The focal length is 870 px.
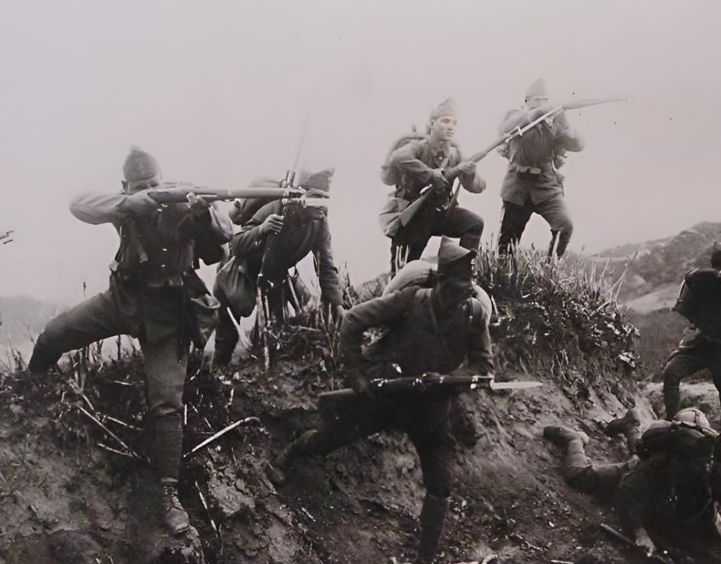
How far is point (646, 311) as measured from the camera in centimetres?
630

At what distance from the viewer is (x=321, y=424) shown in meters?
4.00

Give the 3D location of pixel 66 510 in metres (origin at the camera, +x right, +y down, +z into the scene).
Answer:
(-1.24, 0.96, 3.65)

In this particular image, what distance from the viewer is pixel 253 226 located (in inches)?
177

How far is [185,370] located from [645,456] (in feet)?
7.82

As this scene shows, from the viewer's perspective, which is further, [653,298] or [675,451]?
[653,298]

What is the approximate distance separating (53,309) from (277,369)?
1163 millimetres

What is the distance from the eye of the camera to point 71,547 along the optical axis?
11.7ft

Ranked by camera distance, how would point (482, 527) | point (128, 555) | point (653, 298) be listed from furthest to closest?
point (653, 298)
point (482, 527)
point (128, 555)

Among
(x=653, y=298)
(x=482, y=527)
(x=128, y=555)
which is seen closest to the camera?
(x=128, y=555)

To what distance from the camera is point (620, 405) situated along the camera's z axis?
17.7 feet

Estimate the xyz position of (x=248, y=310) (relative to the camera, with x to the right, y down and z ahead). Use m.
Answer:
(-0.58, 0.15, 4.51)

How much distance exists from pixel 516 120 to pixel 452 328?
1902 mm

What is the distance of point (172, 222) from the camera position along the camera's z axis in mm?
3674

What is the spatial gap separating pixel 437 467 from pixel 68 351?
5.72 ft

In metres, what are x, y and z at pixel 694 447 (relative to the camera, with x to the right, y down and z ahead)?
(1.64, 0.81, 4.31)

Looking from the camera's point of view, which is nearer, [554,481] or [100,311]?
[100,311]

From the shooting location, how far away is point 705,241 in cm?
596

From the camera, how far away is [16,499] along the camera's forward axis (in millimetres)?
3602

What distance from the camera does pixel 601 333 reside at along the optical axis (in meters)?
5.67

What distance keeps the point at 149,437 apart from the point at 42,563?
69cm

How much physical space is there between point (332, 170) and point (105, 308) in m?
1.41

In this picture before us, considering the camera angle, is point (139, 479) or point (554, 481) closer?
point (139, 479)
